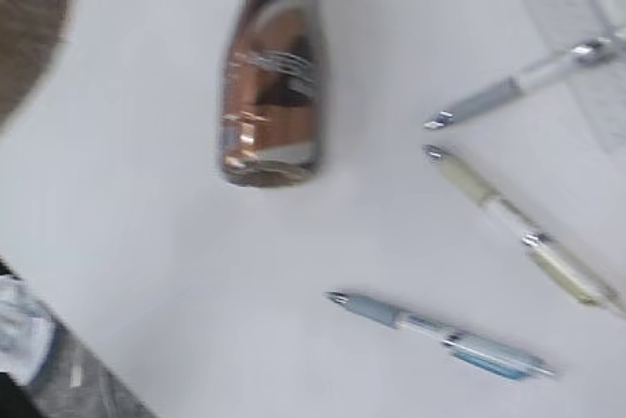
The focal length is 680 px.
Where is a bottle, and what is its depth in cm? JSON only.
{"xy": [271, 97], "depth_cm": 39.5}
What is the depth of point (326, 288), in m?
0.429
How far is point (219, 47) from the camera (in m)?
0.494
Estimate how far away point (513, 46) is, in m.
0.374
